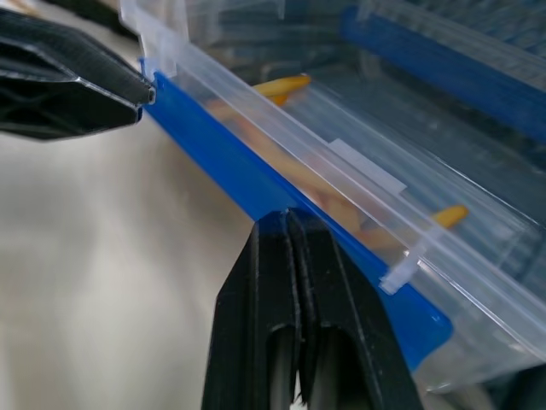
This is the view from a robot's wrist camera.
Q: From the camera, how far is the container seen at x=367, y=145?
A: 20.1 cm
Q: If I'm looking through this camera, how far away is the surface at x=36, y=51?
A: 8.0 cm
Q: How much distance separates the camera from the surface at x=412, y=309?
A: 8.6 cm
